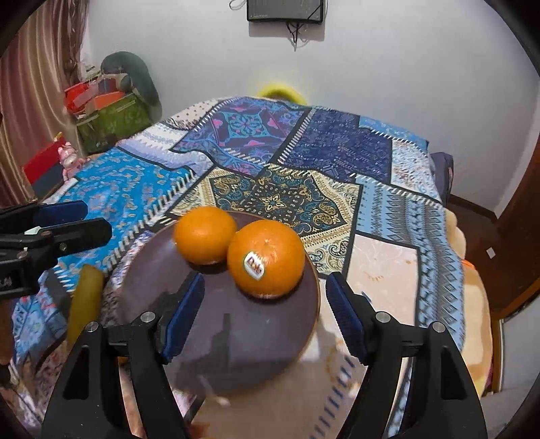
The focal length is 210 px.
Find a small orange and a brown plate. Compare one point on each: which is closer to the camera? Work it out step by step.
Small orange: pixel (203, 233), depth ≈ 17.8 cm
Brown plate: pixel (242, 340), depth ≈ 15.7 cm
Comparison: 15.7 < 17.8
Closer: brown plate
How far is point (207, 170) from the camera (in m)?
0.320
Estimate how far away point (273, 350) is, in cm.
14.5
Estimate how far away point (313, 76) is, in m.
0.923
